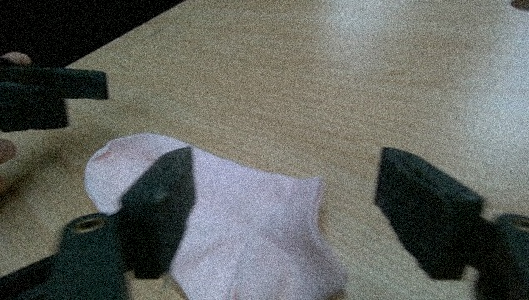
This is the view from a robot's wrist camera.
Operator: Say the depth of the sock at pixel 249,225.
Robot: The depth is 0.16 m.
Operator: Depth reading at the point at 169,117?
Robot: Roughly 0.27 m.
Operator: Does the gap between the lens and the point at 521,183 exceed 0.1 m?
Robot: yes
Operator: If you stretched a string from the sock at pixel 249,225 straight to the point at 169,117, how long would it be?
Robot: 0.16 m or so.
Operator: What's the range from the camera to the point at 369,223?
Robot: Estimated at 0.15 m.
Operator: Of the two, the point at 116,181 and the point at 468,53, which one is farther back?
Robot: The point at 468,53 is the more distant one.
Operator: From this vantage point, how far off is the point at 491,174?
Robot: Depth: 0.16 m.
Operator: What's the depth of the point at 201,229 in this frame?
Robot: It's 0.16 m away.
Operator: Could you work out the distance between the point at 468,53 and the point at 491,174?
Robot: Roughly 0.14 m in a straight line.
